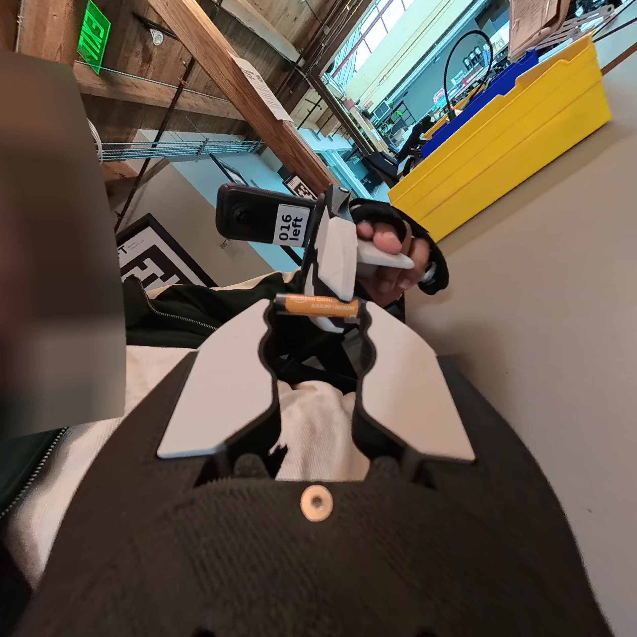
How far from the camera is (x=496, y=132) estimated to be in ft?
1.186

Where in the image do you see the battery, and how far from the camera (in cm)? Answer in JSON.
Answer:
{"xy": [317, 306], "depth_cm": 13.2}

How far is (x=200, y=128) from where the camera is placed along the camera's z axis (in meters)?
4.457

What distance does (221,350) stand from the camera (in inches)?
3.68

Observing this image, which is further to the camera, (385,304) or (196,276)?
(196,276)

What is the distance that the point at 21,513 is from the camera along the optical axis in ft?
0.656

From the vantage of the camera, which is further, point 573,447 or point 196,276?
point 196,276

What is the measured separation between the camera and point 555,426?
0.475 ft

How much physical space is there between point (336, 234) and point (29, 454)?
11.70 inches

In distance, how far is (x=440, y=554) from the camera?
0.045 metres

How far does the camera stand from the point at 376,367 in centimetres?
8.8

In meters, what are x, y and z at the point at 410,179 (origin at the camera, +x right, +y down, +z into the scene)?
(0.202, -0.303, 0.584)

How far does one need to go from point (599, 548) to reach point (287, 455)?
186 millimetres

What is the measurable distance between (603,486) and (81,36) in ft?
10.919

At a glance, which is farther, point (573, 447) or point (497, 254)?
point (497, 254)

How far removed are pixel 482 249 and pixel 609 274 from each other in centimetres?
15.8

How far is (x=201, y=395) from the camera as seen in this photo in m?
0.077

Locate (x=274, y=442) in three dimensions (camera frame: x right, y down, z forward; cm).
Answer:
(-1.3, 3.6, 7.8)
